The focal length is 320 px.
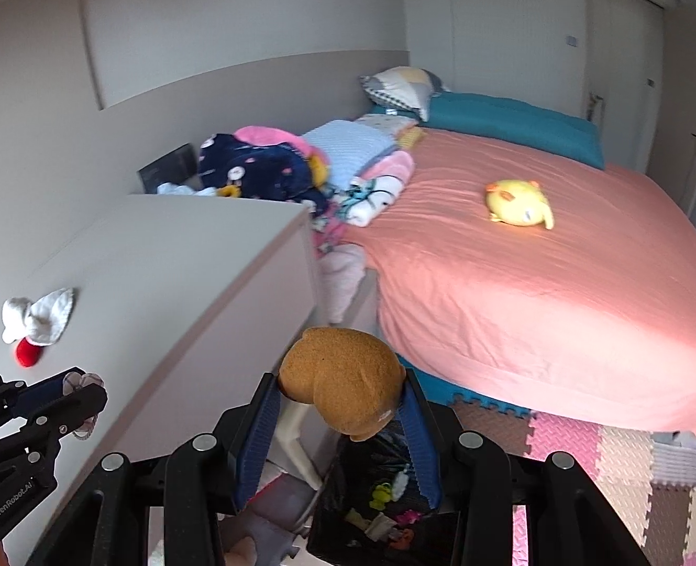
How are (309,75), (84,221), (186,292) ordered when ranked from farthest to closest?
(309,75) > (84,221) > (186,292)

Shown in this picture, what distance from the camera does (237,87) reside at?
81.3 centimetres

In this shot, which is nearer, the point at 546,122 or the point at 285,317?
the point at 285,317

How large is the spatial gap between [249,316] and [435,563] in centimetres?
68.0

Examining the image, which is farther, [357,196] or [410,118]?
[410,118]

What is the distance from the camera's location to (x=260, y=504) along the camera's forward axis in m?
0.75

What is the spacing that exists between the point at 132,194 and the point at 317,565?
105.2 centimetres

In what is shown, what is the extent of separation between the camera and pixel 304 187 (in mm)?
678

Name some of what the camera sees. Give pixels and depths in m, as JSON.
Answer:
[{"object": "brown plush toy", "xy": [344, 379], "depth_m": 0.100}]

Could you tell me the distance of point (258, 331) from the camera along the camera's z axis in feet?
1.27

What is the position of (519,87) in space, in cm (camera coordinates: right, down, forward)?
(144.9, -167.0, 206.9)

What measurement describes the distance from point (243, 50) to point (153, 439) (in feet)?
3.43

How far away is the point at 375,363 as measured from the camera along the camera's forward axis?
10.4 cm

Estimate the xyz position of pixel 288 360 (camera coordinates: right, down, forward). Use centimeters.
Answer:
(-2.1, 2.7, 11.0)

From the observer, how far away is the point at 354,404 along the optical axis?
0.317 feet

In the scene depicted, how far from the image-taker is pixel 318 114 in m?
1.26

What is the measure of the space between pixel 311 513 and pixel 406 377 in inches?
34.60

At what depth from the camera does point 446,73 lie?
7.359 ft
